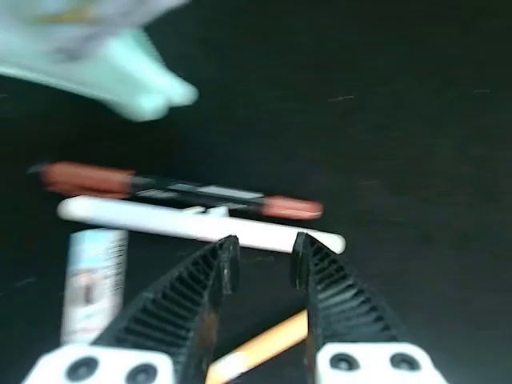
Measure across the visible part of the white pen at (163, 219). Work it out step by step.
Physical span ≈ 15.9 cm
Edge pixels: (59, 204), (345, 245)
Apparent span = √((345 − 59)² + (245 − 204)²) = 289 px
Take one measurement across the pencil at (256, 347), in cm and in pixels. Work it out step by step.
Physical span ≈ 1.3 cm
Edge pixels: (251, 339), (264, 361)
Apparent span = √((264 − 251)² + (361 − 339)²) = 26 px
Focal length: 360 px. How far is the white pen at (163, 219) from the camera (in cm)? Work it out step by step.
Depth = focal length × physical span / apparent span = 360 × 15.9 / 289 = 19.8 cm
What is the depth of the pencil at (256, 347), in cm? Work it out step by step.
Depth = focal length × physical span / apparent span = 360 × 1.3 / 26 = 18.0 cm
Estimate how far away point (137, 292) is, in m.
0.194
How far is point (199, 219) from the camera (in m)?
0.193
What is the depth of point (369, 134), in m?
0.214
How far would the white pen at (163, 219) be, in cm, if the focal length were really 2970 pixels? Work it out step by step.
Depth = focal length × physical span / apparent span = 2970 × 15.9 / 289 = 163.4 cm
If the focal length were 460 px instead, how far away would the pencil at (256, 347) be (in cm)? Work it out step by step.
Depth = focal length × physical span / apparent span = 460 × 1.3 / 26 = 23.0 cm
